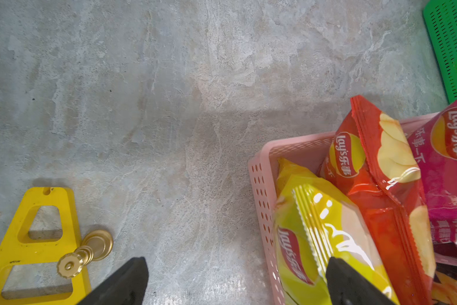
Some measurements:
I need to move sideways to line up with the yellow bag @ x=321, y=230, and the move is 0.056 meters to the right.
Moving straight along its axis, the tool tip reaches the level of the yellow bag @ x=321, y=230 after 0.031 meters.
